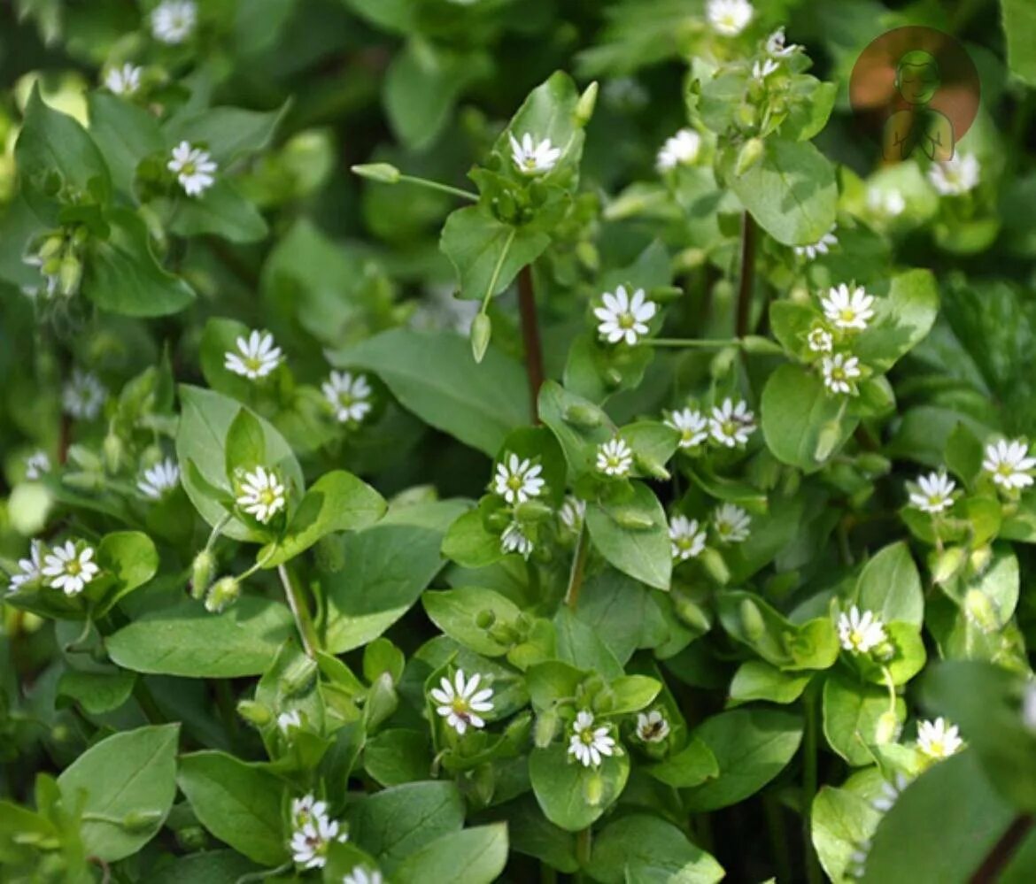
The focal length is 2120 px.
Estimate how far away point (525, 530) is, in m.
0.284
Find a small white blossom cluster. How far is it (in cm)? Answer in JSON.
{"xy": [312, 833], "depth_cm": 26.8}
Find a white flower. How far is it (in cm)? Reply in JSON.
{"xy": [462, 701], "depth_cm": 27.7}
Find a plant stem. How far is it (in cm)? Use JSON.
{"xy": [530, 336], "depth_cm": 31.6}
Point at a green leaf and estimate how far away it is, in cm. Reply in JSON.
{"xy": [449, 384], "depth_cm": 32.4}
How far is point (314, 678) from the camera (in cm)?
28.1
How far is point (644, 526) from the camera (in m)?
0.284
